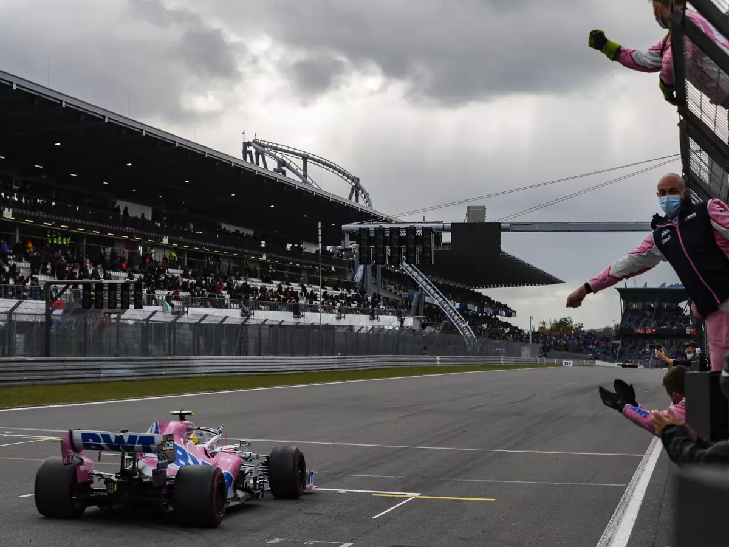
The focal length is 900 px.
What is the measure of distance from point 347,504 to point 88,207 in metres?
44.4

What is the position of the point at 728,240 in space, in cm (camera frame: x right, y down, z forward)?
(198, -18, 489)

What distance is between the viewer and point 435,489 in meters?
9.02

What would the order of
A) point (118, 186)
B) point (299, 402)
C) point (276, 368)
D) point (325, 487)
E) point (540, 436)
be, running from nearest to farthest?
1. point (325, 487)
2. point (540, 436)
3. point (299, 402)
4. point (276, 368)
5. point (118, 186)

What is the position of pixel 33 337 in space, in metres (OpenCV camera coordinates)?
(-9.85, 1.89, 26.73)

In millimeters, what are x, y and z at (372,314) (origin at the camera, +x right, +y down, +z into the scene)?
(566, 2832, 62031)

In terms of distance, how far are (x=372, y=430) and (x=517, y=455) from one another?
11.9 ft

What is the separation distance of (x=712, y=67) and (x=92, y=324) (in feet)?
84.6

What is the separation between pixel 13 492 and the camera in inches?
339

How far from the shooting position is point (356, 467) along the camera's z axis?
10.5 meters

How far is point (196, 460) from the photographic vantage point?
733cm

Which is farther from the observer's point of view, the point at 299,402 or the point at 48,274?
the point at 48,274

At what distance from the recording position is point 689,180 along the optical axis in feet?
31.6

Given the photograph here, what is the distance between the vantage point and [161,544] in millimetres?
6484

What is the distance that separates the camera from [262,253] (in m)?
66.2

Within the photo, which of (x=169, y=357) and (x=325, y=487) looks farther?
(x=169, y=357)

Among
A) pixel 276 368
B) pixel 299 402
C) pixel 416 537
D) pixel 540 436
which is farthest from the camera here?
pixel 276 368

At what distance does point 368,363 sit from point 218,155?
49.1ft

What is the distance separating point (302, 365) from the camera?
127ft

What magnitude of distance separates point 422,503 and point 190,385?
21.0 meters

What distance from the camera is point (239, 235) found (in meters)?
64.4

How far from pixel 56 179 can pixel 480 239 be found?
3082cm

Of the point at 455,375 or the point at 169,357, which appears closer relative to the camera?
the point at 169,357
